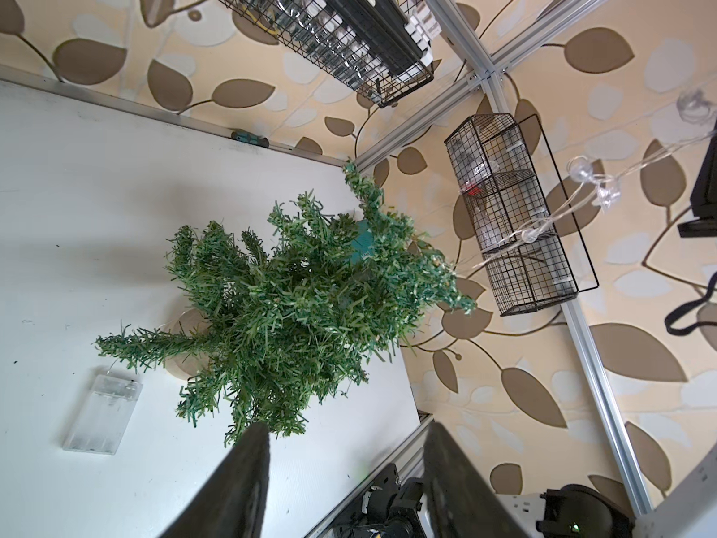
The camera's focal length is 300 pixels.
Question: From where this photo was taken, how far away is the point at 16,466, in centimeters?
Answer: 29.9

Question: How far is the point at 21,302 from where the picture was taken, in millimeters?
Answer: 332

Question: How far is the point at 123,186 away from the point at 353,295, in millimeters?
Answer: 441

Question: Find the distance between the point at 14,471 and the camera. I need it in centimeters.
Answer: 29.7

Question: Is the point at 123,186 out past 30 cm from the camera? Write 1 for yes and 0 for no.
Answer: 1

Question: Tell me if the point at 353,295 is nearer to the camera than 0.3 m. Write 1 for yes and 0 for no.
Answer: 1

